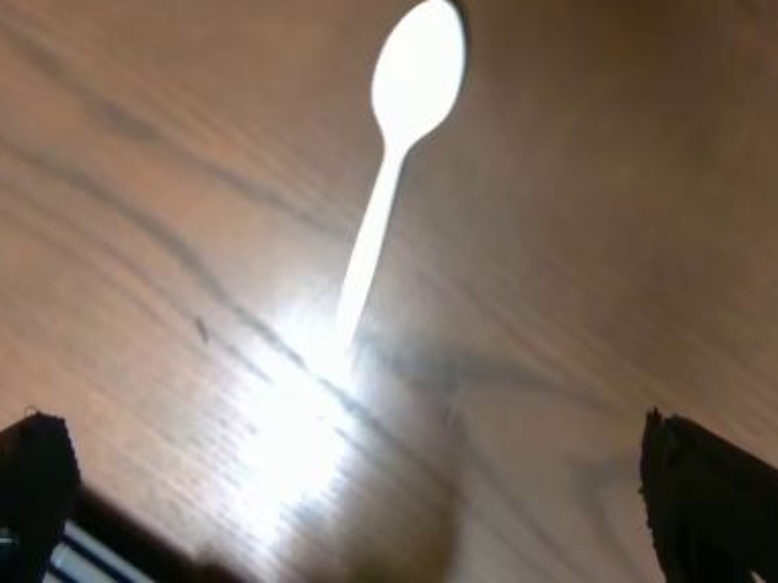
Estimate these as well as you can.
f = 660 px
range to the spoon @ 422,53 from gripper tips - 23.6 centimetres
